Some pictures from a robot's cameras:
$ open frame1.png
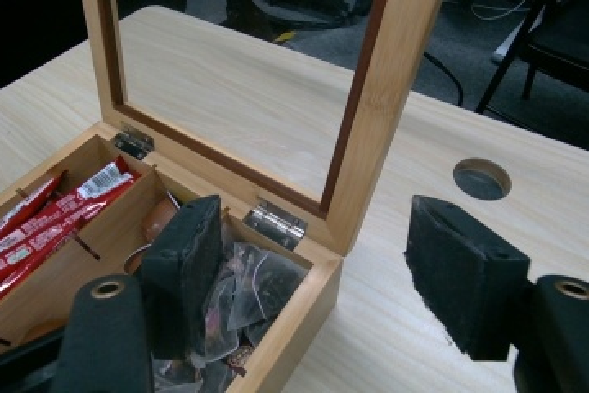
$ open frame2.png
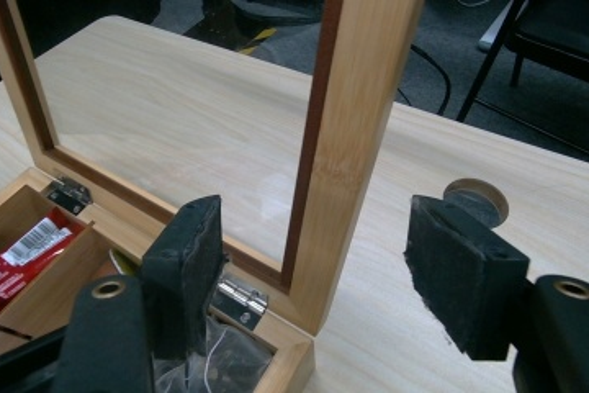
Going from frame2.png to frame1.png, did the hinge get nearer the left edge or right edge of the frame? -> right edge
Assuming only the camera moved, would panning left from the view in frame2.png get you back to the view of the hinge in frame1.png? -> yes
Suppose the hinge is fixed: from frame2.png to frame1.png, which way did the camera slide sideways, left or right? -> left
